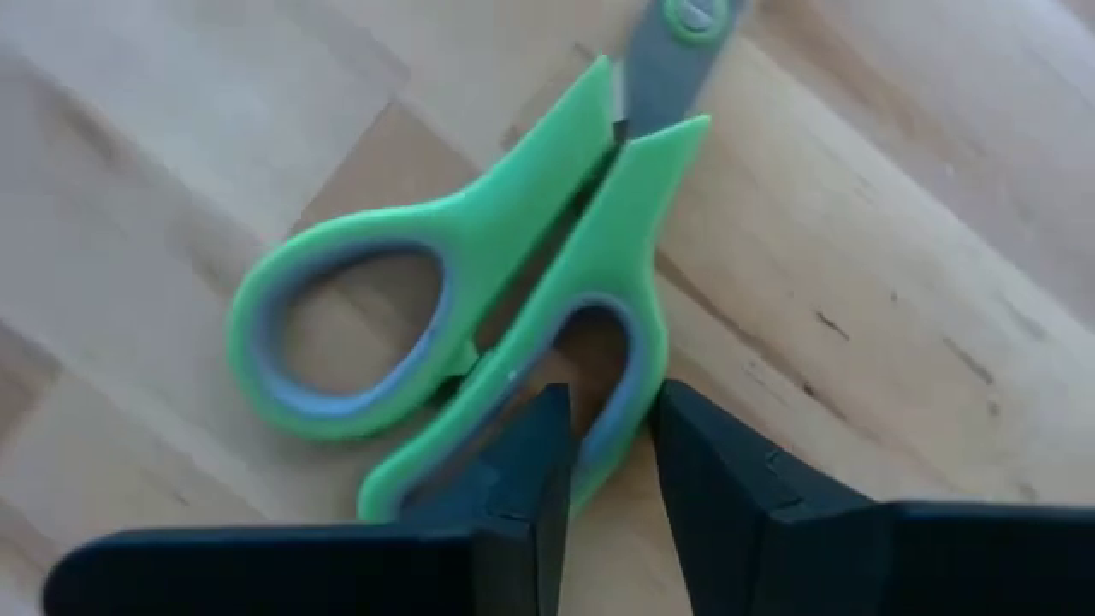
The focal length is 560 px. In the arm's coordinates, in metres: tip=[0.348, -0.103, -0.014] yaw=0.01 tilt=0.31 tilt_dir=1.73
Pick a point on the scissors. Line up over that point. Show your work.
Scissors: pixel (462, 325)
Spot straight below the gripper: (613, 404)
Gap right in the picture: about -0.026 m
Gap up in the picture: about 0.016 m
Picture right, in the arm's axes = (cos(yaw), sin(yaw)) = (cos(0.01), sin(0.01)) = (1.000, 0.010)
Picture up, in the arm's axes = (-sin(yaw), cos(yaw)) = (-0.010, 1.000)
Move = gap right * picture right + gap up * picture up = -0.026 * (1.000, 0.010) + 0.016 * (-0.010, 1.000) = (-0.026, 0.016) m
Target = tip + move = (0.348, -0.103) + (-0.026, 0.016) = (0.322, -0.087) m
Length of the move = sqrt((-0.026)^2 + 0.016^2) = 0.031 m
Lined up before the move (within 0.02 m)? 0.031 >= 0.02, so no
